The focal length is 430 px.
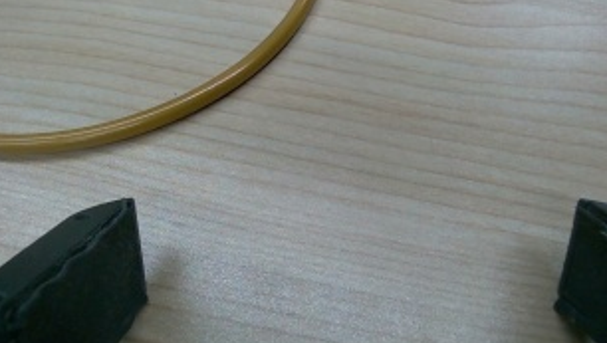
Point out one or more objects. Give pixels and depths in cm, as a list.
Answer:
- stand (217, 90): 13.5 cm

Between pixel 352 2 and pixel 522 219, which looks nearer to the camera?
pixel 522 219

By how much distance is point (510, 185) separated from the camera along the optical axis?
120 mm

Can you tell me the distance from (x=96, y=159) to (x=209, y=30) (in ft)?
0.195

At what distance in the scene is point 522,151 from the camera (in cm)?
12.5

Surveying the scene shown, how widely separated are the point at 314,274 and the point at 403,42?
0.087m

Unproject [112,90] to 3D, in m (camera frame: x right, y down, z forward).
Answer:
(-0.061, -0.026, 0.140)

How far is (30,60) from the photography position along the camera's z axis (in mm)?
148

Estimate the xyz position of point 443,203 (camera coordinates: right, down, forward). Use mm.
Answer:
(39, 9, 118)

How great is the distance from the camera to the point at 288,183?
12.2 centimetres

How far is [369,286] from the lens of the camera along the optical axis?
4.20 inches

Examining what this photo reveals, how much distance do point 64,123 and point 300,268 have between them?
0.086 m

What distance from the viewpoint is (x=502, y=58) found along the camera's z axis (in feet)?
0.472

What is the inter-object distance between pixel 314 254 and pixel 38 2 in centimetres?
14.0

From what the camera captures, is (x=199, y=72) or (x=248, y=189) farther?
(x=199, y=72)

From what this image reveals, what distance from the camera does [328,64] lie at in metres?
0.144

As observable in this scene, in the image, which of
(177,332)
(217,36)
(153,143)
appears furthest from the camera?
(217,36)

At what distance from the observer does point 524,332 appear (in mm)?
100
